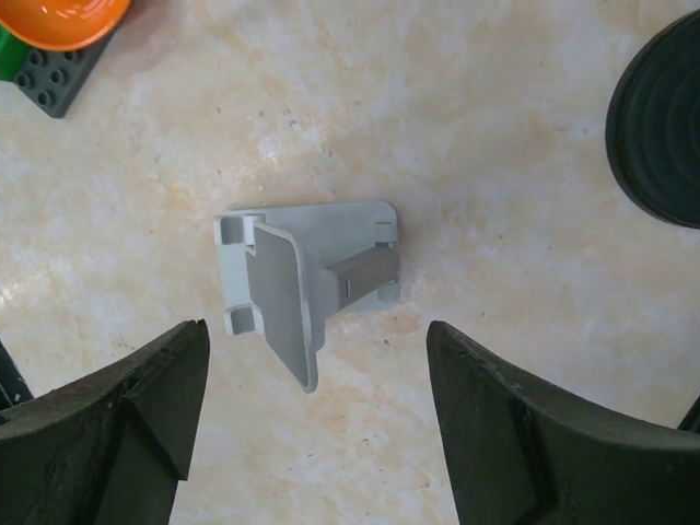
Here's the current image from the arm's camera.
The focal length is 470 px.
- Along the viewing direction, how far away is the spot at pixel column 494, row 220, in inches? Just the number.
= 10.9
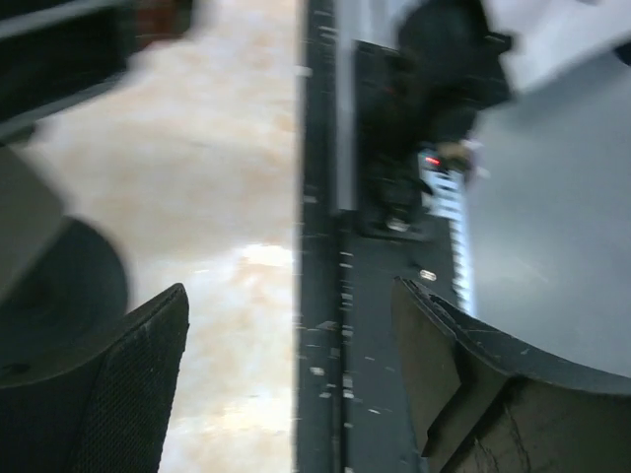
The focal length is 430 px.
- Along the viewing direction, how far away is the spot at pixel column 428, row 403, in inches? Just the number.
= 4.5
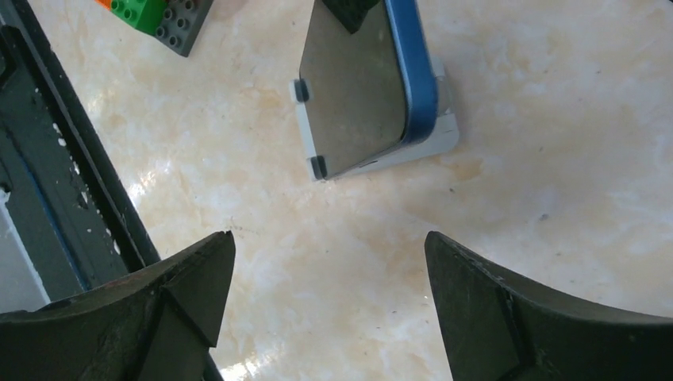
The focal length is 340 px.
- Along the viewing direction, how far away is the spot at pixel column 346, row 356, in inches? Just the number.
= 10.8
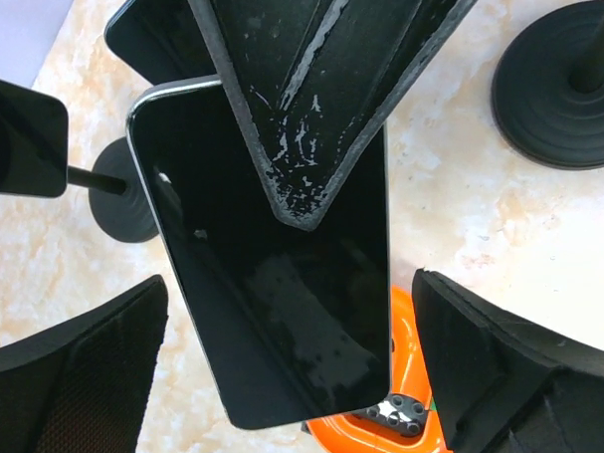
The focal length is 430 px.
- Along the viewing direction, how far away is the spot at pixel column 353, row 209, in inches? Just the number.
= 5.2
